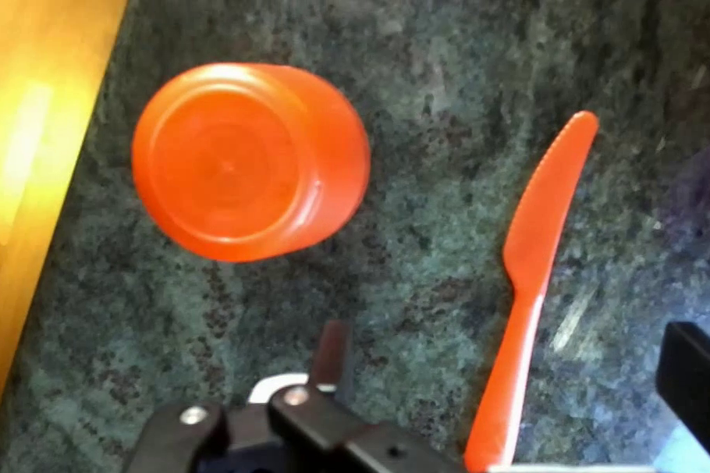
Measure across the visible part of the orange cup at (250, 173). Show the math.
Actual size ≈ 5.6 cm
Endpoints: (250, 64), (250, 260)
Apparent size = 260 - 64 = 196 px
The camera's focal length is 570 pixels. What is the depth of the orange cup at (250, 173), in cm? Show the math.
Distance = focal length × actual size / apparent size = 570 × 5.6 / 196 = 16.3 cm
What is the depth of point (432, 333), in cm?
26.5
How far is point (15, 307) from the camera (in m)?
1.240
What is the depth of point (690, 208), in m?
0.253
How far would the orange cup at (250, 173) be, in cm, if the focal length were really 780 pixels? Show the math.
Distance = focal length × actual size / apparent size = 780 × 5.6 / 196 = 22.3 cm
